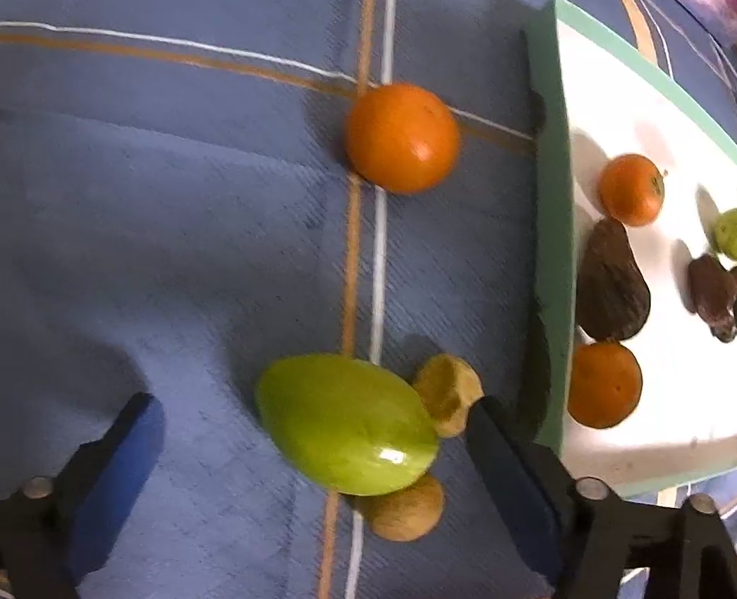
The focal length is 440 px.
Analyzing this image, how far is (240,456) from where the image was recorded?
4.78 inches

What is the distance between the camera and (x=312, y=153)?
0.457 ft

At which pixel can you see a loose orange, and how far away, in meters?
(401, 138), 0.121 meters

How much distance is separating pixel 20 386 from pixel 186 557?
75mm

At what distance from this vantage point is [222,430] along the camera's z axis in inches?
4.74

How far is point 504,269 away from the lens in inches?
6.36

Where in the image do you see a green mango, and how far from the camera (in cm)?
(348,434), 10.2 cm

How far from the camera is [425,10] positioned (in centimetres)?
16.4

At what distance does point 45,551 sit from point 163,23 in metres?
0.167

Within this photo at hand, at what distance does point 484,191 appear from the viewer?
0.533ft

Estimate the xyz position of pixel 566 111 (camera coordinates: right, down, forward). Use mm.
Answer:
(81, -72, 148)

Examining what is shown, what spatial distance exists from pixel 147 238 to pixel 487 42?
0.566ft

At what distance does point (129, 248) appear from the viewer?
0.380 feet

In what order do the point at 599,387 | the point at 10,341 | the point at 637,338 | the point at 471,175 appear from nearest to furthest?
the point at 10,341
the point at 599,387
the point at 471,175
the point at 637,338

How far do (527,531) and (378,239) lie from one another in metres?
0.101

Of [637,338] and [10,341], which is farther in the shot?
[637,338]

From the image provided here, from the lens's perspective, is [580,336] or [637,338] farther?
[637,338]

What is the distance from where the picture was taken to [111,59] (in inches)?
4.58

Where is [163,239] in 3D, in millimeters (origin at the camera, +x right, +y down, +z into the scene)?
(-62, -18, 120)
